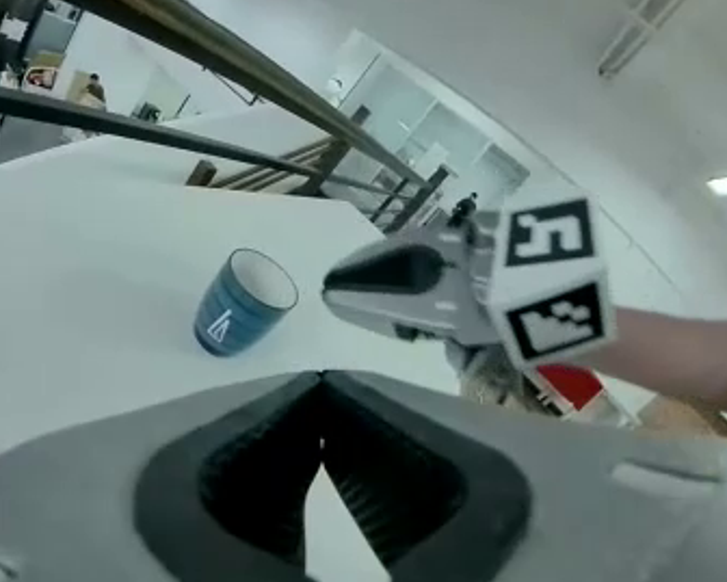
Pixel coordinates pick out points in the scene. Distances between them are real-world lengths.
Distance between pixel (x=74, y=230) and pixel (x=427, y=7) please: 4.68 m.
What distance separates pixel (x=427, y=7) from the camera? 3.16 m.
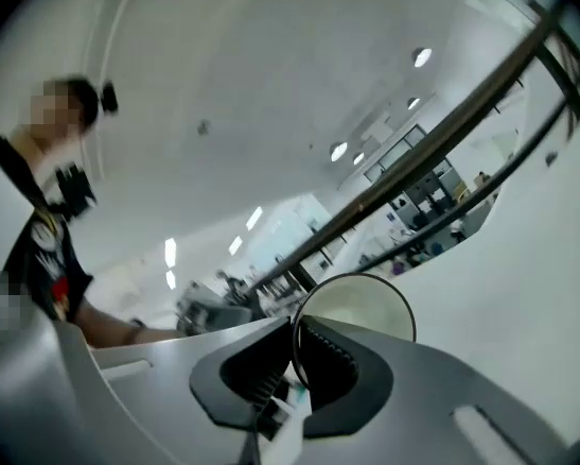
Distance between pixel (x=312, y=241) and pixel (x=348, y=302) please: 0.56 m.
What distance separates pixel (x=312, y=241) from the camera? 0.68 m.
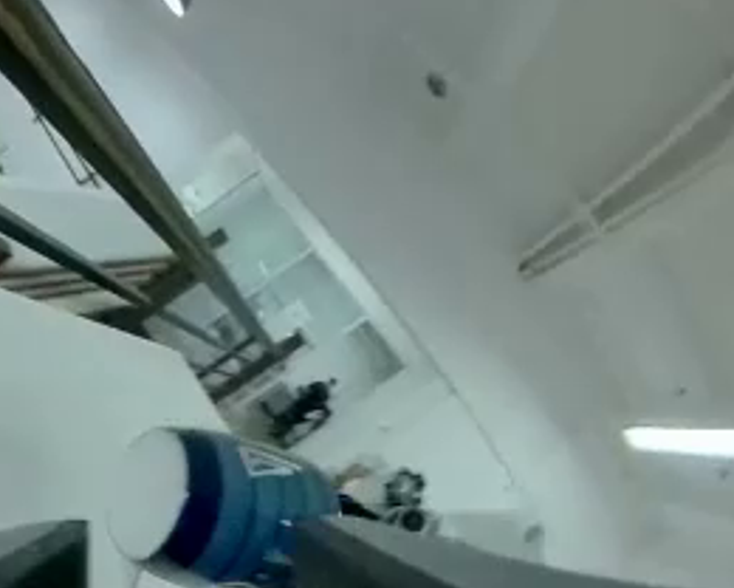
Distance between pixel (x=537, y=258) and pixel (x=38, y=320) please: 4.32 m.
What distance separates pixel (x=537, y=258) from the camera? 4.24 m.
